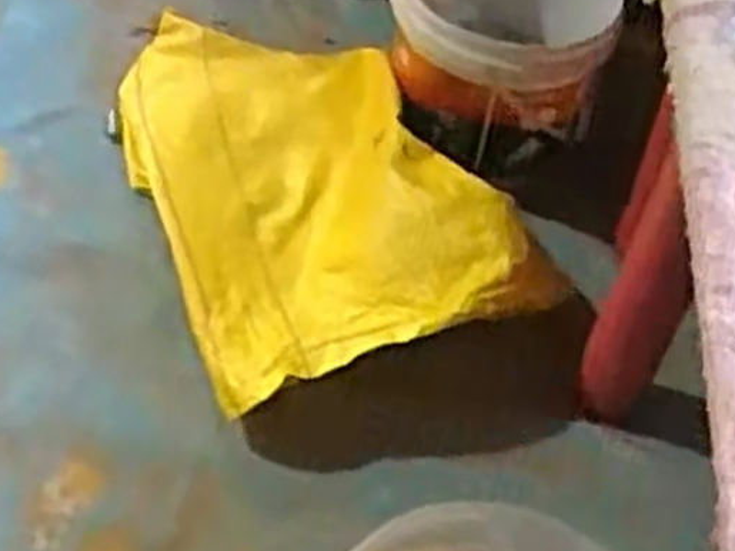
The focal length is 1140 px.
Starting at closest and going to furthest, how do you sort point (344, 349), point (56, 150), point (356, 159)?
1. point (344, 349)
2. point (356, 159)
3. point (56, 150)

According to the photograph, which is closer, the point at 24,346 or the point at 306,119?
the point at 24,346

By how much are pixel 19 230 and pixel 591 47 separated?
0.522 m

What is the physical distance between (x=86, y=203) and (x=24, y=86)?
17.9 centimetres

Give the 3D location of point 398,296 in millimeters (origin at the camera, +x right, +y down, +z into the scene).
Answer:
(24, 16, 908)

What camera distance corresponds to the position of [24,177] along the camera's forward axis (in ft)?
3.486

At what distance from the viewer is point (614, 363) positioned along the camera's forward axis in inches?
40.27

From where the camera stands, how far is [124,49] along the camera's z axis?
46.81 inches

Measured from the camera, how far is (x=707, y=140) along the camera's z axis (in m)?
0.455

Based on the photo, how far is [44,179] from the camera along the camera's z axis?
1.070 m

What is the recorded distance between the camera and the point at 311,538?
87.7cm

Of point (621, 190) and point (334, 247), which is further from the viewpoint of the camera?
point (621, 190)

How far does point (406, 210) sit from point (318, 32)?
39.7cm

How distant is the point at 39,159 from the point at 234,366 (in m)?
0.349

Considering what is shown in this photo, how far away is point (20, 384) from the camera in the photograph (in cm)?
89.9

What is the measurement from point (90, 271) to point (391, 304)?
0.902 feet

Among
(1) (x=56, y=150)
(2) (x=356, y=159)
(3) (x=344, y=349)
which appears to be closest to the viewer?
(3) (x=344, y=349)

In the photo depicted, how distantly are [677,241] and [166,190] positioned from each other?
443 mm

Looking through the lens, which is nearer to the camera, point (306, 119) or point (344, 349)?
point (344, 349)

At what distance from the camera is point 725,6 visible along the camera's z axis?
504 mm

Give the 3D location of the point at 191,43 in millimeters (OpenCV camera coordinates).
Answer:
(-179, -236, 1148)

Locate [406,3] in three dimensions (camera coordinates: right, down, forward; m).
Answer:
(0.033, -0.236, 0.983)

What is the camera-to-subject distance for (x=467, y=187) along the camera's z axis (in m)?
0.935
